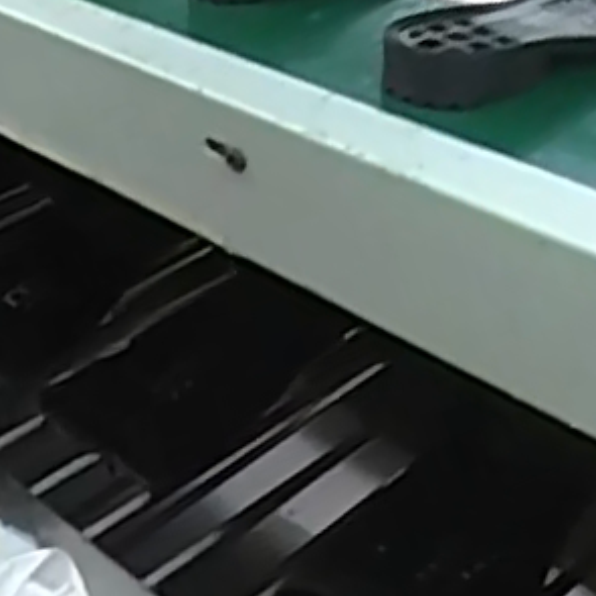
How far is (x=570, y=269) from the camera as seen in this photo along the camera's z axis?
1.481 feet

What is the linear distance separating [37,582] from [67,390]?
9.75 inches

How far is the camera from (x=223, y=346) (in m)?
0.900

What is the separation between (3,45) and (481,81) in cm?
26.5

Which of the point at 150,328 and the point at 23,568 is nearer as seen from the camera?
the point at 23,568

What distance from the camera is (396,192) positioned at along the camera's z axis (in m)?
0.510

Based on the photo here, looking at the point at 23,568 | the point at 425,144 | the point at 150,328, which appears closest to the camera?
the point at 425,144

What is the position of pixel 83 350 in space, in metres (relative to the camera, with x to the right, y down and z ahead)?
(-0.171, 0.042, 0.967)

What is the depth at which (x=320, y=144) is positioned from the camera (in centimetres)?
51.9

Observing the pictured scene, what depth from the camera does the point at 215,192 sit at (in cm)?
61.3

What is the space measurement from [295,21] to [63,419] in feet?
1.351

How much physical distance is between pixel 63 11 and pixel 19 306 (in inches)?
16.08

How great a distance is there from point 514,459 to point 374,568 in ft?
0.359

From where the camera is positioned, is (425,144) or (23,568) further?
(23,568)

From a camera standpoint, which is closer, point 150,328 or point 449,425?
point 449,425

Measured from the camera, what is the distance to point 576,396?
474 mm

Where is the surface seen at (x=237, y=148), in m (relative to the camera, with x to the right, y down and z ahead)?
(-0.028, -0.070, 0.564)

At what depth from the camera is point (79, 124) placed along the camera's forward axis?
647 millimetres

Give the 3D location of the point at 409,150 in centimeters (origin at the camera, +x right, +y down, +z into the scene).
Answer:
(4.5, -6.1, 49.7)

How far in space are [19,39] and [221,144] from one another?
151 millimetres

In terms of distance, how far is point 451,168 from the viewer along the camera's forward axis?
0.481 m

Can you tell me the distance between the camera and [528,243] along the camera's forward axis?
1.500ft

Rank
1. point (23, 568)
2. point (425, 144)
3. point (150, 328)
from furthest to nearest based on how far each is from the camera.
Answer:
point (150, 328)
point (23, 568)
point (425, 144)
